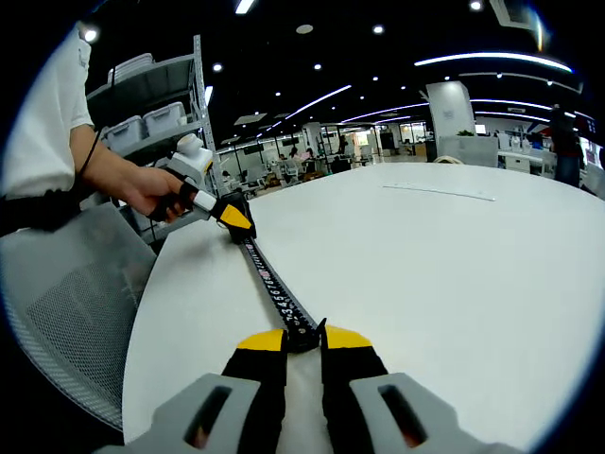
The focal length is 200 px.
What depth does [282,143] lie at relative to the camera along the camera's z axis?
5438mm

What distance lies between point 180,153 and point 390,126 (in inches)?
246.27

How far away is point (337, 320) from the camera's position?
13.7cm

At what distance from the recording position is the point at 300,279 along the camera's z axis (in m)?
0.198

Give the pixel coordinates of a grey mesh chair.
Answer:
(66, 294)

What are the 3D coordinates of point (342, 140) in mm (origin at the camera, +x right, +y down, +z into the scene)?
(1026, -2566, 4996)

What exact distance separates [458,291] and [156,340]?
276mm

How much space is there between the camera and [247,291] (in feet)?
0.639

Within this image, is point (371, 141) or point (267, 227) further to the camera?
point (371, 141)

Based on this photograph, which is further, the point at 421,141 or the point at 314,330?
the point at 421,141

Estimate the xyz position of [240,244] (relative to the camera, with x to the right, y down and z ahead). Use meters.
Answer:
(-0.109, 0.018, 0.325)

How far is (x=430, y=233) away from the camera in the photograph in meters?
0.220

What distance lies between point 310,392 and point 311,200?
18.04 inches

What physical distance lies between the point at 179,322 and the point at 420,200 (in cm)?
42.4

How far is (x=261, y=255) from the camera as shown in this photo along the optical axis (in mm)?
244

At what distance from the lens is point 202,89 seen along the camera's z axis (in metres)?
0.853

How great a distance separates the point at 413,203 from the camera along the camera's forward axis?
1.081 ft

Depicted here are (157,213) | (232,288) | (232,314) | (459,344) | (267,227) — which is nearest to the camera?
(459,344)
